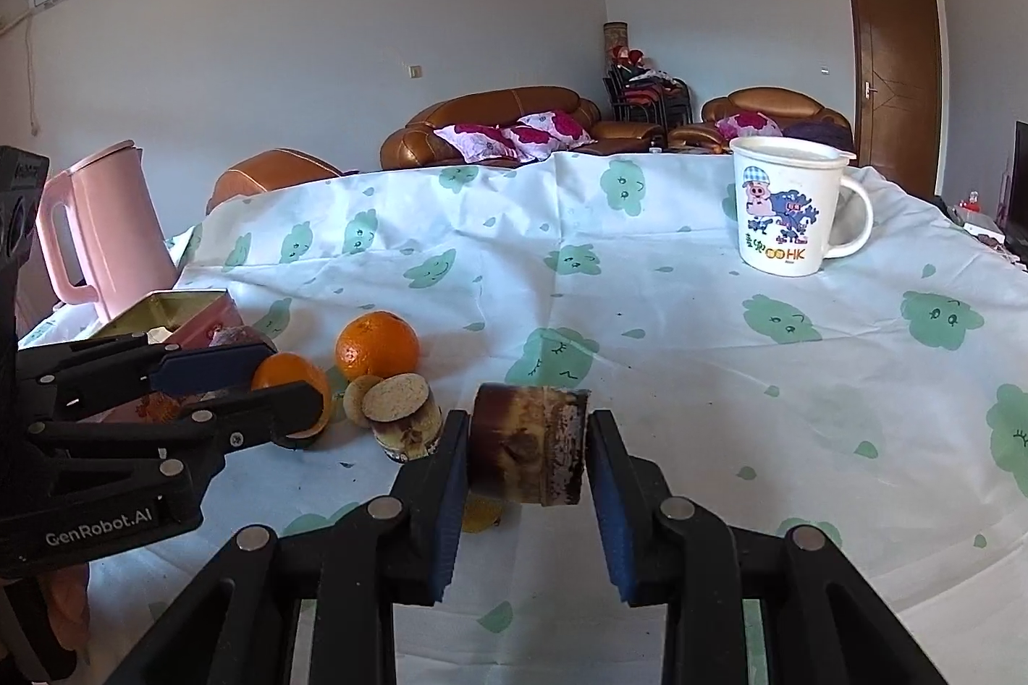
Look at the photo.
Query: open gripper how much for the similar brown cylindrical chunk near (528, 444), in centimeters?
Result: ~2.9 cm
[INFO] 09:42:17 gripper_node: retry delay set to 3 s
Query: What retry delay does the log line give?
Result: 3 s
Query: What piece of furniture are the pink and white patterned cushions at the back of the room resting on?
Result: A brown sofa
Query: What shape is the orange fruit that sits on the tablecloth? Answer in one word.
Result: Round
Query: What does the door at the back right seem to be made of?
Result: It seems to be made of wood.
